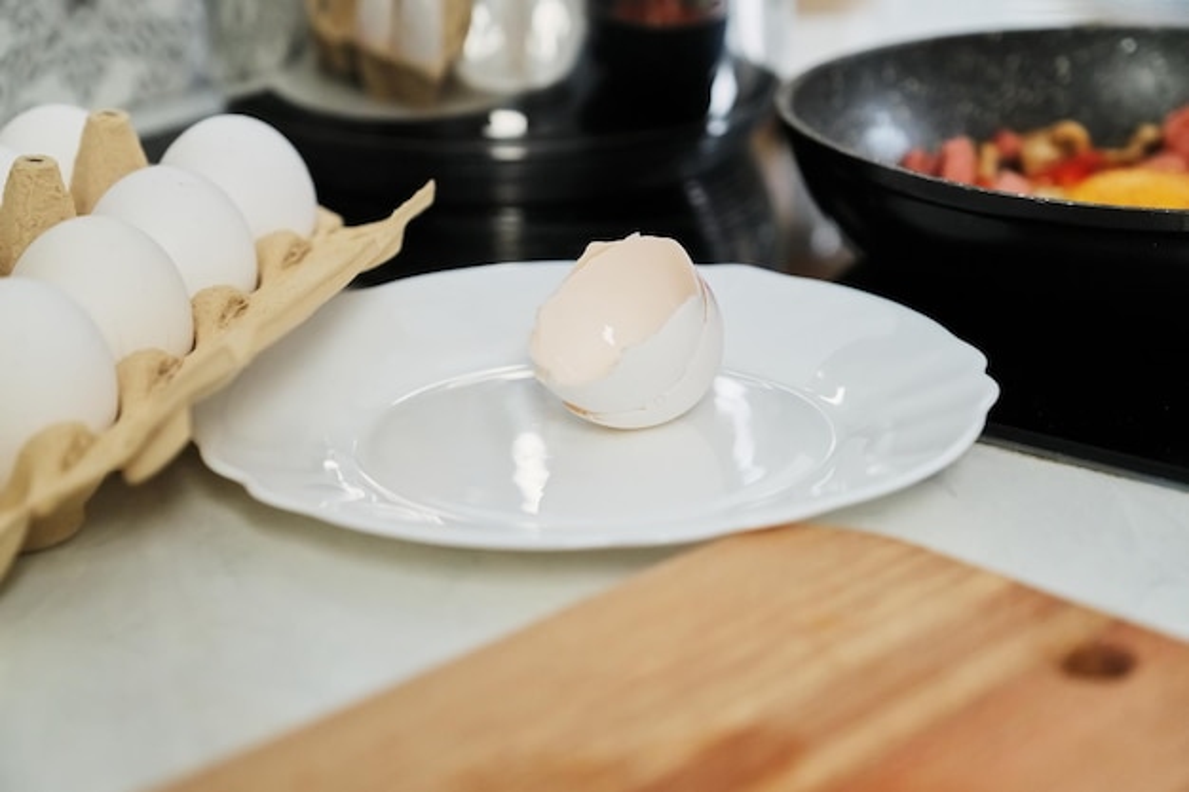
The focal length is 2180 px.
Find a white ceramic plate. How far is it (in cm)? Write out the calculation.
Location: (553, 473)
Edge pixels: (194, 428), (998, 394)
Span in the image = sqrt((998 - 194)^2 + (428 - 394)^2) = 805 px
Physical span: about 23.5 cm
Depth = focal length * physical span / span in the image = 2180 * 23.5 / 805 = 63.6 cm
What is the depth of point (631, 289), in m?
0.639
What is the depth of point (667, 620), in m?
0.551
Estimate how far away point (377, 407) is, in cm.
65.4
